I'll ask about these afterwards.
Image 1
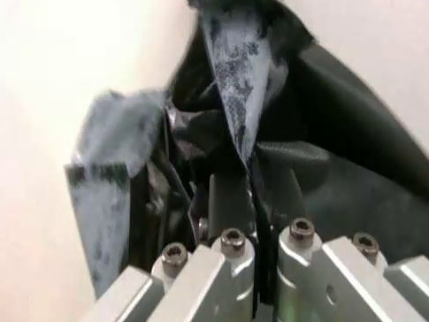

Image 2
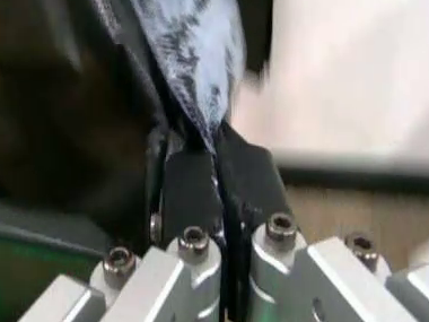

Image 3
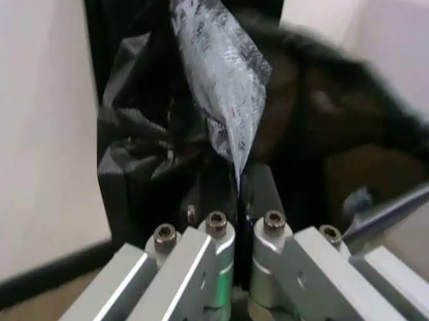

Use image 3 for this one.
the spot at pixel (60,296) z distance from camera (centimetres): 47
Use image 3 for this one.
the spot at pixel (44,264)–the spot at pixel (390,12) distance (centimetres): 80
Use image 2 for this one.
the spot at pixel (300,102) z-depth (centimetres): 49
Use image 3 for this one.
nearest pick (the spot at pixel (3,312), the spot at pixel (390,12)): spot at pixel (3,312)
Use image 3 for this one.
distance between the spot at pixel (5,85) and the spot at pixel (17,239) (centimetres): 20
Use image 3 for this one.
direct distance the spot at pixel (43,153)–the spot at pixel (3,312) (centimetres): 25
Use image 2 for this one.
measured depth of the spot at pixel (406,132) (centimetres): 50
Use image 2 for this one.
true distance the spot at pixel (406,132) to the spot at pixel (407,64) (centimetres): 8
